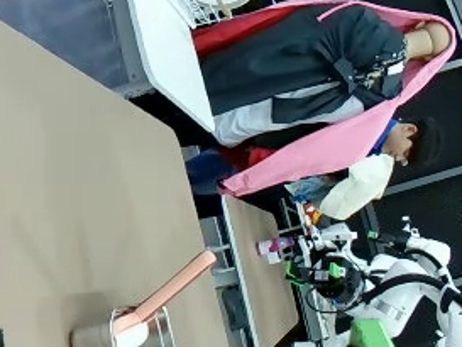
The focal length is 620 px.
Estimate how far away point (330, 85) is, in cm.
205.4
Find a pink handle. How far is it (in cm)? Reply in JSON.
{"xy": [207, 258], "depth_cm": 65.5}
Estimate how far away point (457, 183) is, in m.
4.636
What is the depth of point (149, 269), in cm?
92.1
